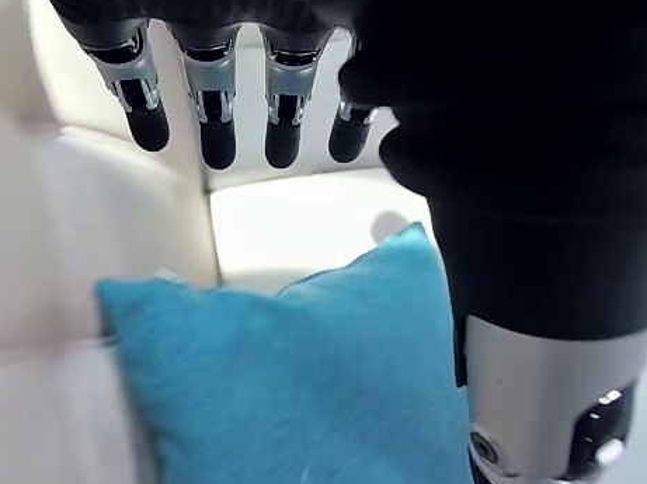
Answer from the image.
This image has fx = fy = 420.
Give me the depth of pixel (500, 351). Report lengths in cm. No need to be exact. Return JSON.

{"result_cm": 7}

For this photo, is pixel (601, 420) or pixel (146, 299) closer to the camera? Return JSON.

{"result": "pixel (601, 420)"}

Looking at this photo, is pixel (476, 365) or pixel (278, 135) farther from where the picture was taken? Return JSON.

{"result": "pixel (278, 135)"}

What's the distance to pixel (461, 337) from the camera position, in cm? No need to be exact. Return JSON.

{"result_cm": 8}

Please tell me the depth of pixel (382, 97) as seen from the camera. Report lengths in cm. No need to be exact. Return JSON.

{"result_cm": 6}

